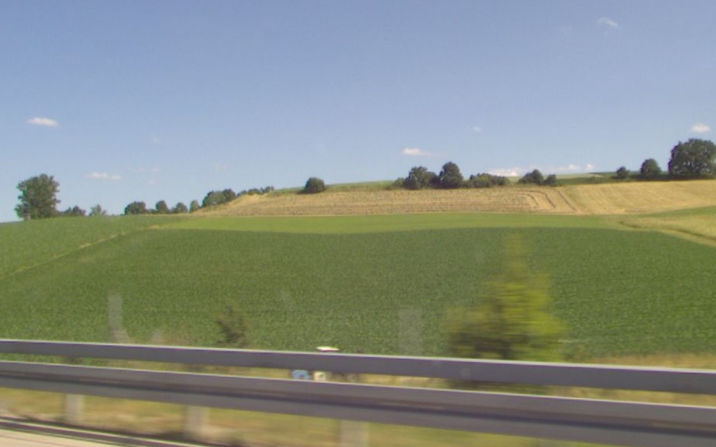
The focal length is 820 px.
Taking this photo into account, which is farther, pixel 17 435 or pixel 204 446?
pixel 17 435

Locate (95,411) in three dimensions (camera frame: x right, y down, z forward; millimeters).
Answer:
(-3328, 2316, 10490)

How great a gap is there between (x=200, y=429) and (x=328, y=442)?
144 centimetres

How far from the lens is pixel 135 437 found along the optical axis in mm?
8597

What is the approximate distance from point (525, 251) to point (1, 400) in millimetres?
8019

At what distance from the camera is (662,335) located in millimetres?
75318

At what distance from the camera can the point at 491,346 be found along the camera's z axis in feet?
42.0

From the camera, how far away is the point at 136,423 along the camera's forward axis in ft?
30.4

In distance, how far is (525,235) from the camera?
13.1m

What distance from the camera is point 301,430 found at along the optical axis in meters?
8.46

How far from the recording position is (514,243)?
529 inches

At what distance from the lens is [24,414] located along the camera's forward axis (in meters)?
10.4

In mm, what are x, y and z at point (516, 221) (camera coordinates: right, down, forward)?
(2586, -30, 13190)

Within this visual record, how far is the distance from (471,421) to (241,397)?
246cm

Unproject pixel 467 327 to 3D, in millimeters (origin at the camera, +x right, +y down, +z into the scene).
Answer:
(1899, 1728, 13831)

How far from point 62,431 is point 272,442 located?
2.69 meters

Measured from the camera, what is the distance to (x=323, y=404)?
7.13 metres

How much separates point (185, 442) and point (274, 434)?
90 cm

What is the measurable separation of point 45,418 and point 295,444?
3775mm

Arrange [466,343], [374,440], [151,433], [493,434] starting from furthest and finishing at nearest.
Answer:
[466,343], [151,433], [374,440], [493,434]

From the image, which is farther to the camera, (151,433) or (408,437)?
(151,433)

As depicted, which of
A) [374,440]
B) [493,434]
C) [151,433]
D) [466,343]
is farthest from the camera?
[466,343]
